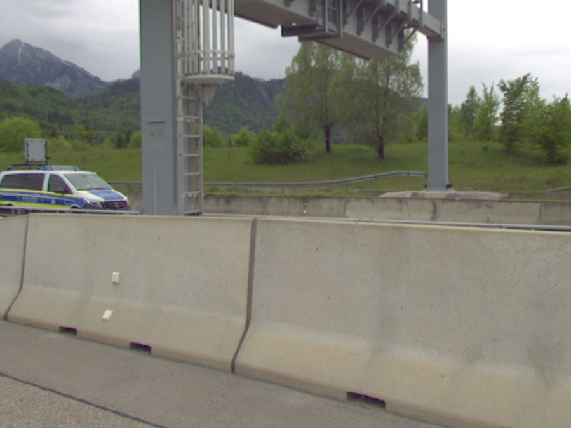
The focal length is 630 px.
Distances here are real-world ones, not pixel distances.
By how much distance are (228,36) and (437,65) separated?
580 inches

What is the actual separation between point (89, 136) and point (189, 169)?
61.4 meters

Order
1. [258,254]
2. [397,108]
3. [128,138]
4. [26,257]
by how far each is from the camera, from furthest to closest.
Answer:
1. [128,138]
2. [397,108]
3. [26,257]
4. [258,254]

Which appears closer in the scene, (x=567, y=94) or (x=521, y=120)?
(x=567, y=94)

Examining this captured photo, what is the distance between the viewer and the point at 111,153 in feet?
236

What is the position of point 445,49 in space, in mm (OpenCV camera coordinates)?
(5790, -5779, 22255)

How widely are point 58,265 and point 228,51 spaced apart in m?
4.04

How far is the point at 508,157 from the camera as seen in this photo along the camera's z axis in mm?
50993

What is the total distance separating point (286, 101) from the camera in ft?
188

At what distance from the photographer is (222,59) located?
9596mm

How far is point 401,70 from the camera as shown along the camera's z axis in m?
48.2

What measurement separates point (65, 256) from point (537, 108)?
158 feet

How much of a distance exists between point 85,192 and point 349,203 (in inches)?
365

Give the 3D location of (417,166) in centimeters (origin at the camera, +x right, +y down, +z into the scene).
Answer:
(1054, -372, 4974)

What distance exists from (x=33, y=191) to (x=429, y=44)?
1456cm

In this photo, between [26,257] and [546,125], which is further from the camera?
[546,125]

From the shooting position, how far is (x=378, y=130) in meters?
48.6

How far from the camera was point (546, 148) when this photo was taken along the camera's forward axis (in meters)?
48.4

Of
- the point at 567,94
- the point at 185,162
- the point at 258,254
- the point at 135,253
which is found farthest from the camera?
the point at 567,94

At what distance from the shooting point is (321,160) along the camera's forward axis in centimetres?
5678

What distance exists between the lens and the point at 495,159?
5026cm

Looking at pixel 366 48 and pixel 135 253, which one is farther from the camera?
pixel 366 48

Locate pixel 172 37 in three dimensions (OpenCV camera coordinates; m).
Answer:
(-1.68, -2.56, 9.39)
